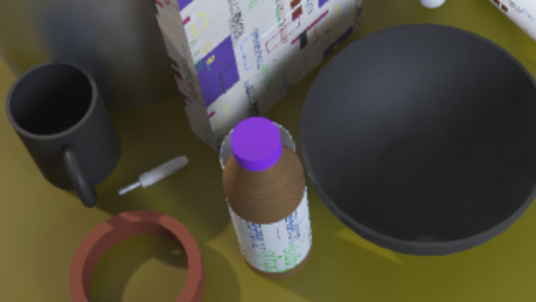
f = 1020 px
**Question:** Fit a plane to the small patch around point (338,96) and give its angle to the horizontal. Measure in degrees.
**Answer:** 66 degrees

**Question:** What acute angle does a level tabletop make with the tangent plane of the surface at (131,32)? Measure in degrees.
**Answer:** 89 degrees

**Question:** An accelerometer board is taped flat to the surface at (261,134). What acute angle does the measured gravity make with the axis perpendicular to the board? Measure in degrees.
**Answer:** 0 degrees

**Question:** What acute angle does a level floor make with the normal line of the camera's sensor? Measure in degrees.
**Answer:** 62 degrees

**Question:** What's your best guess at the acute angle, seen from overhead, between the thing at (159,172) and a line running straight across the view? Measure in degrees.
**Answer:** 28 degrees

